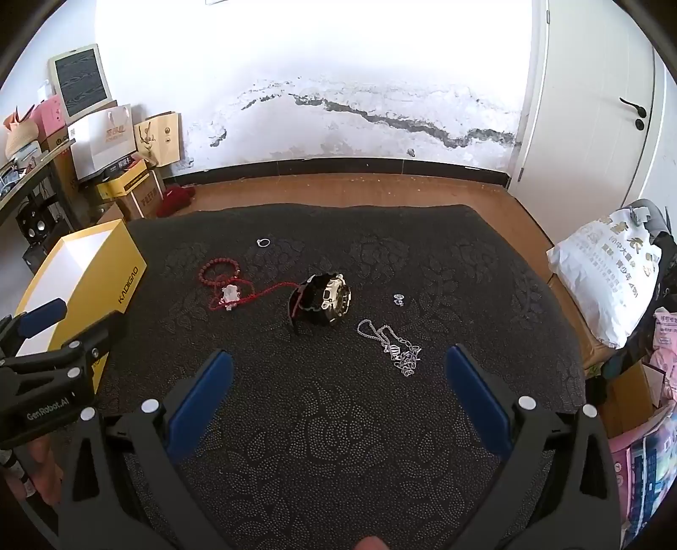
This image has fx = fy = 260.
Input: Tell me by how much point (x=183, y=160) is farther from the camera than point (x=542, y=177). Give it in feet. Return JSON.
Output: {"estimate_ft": 0.9}
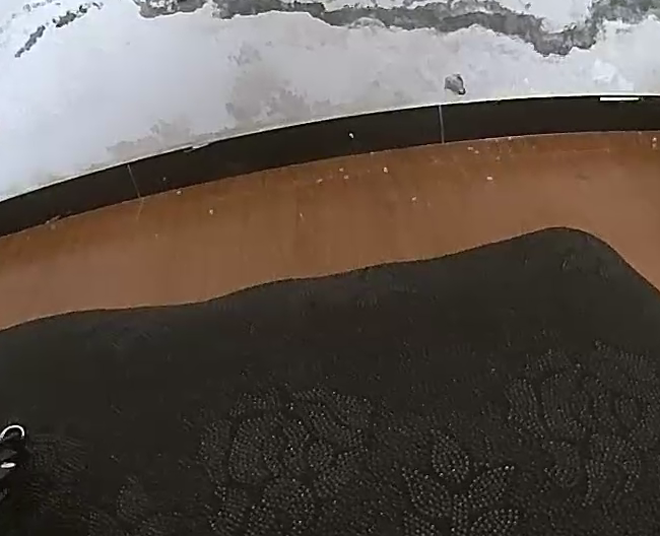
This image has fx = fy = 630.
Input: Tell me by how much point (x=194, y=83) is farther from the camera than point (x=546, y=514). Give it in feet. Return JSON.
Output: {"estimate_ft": 4.0}
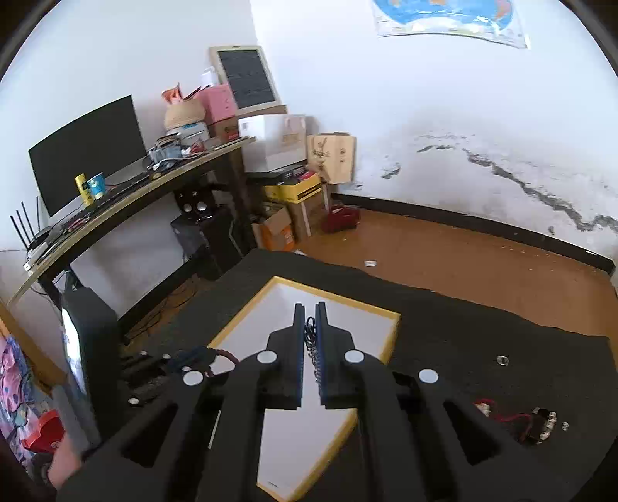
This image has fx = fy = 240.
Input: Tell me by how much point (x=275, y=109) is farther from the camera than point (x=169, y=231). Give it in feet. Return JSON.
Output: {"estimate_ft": 1.0}
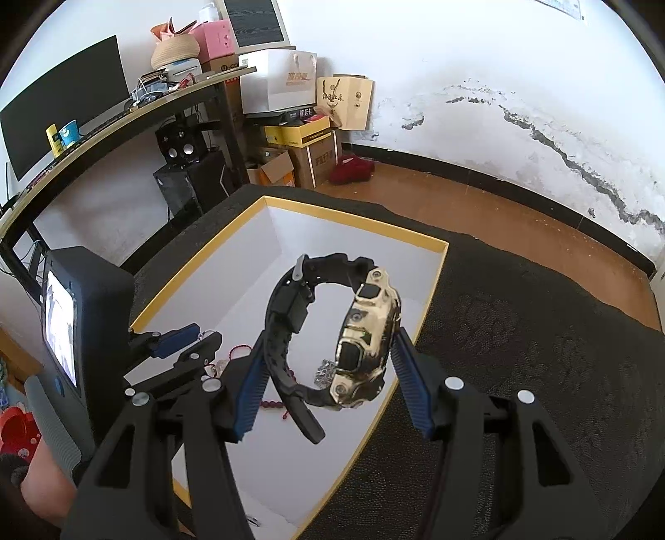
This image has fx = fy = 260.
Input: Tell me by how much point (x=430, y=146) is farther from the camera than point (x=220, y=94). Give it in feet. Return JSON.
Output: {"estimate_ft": 2.1}
